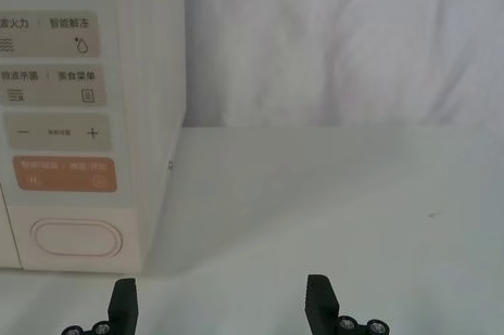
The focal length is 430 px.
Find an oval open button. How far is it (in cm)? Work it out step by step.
Pixel: (76, 239)
Opposite edges: (31, 236), (120, 239)
Size in the image = sqrt((120 - 31)^2 + (239 - 236)^2) = 89 px
Physical size ≈ 5.6 cm
Depth = focal length * physical size / size in the image = 430 * 5.6 / 89 = 27.1 cm
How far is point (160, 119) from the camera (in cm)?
31.1
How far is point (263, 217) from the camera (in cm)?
35.4
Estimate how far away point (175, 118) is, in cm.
41.6
